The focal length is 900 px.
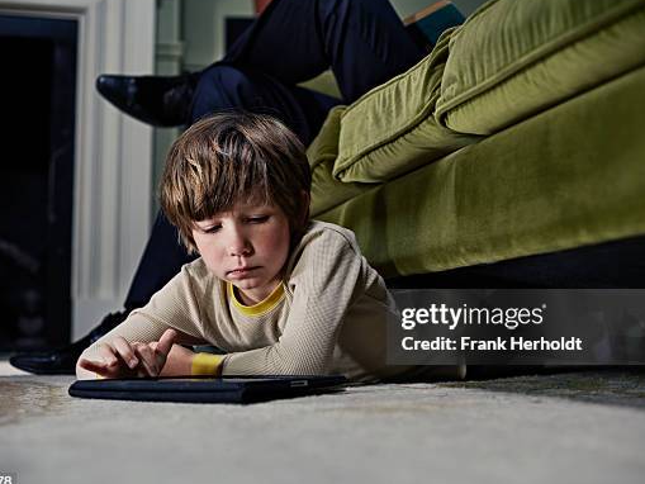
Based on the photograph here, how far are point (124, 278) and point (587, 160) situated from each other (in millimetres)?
1816

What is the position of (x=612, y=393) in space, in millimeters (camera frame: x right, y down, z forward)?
(246, 128, 763)

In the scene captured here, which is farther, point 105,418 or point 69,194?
point 69,194

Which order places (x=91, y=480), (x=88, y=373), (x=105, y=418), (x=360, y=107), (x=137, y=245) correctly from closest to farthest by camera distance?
(x=91, y=480) → (x=105, y=418) → (x=88, y=373) → (x=360, y=107) → (x=137, y=245)

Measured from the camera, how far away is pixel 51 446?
0.48 m

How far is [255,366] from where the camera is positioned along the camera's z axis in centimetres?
84

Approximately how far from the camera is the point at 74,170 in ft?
7.84

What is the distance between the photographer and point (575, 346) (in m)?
1.13

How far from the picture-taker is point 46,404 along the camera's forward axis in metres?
0.70

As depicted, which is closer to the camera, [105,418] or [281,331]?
[105,418]

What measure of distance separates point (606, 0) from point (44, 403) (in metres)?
0.52

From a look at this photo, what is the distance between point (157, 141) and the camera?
7.91ft

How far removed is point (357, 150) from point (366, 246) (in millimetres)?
138

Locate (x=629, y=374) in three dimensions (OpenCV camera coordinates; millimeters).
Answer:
(350, 151, 1028)

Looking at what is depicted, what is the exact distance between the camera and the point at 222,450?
1.51 ft

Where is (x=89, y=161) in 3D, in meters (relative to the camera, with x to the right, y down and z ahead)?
(-0.61, -0.21, 2.35)

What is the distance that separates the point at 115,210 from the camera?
7.68 feet

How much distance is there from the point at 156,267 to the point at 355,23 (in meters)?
0.43

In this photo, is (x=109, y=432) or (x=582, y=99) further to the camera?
(x=582, y=99)

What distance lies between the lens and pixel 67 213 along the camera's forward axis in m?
2.40

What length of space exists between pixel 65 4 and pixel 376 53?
4.77 ft

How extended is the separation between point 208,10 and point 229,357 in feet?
5.92

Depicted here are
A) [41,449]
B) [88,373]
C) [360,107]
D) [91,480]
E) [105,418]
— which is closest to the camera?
[91,480]
